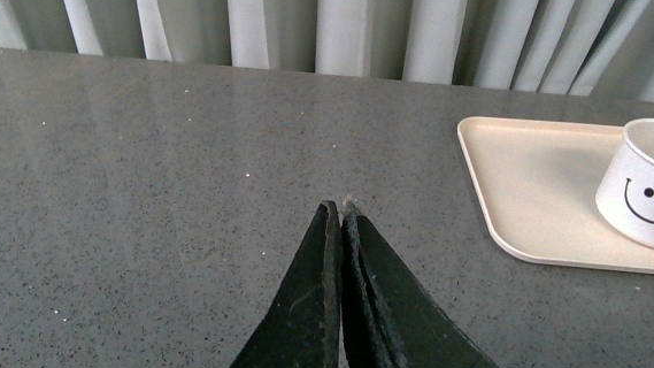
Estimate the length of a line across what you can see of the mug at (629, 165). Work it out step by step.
Actual size: about 10.3 cm
Endpoints: (629, 122), (629, 237)
Size in pixels = 237 - 122 = 115 px
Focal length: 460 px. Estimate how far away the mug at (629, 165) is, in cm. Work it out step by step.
Distance from the camera = focal length * actual size / size in pixels = 460 * 10.3 / 115 = 41.2 cm
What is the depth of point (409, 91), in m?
0.643
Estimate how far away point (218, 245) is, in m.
0.395
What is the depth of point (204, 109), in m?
0.590
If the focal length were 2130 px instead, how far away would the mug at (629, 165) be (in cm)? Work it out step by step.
Distance from the camera = focal length * actual size / size in pixels = 2130 * 10.3 / 115 = 190.8 cm
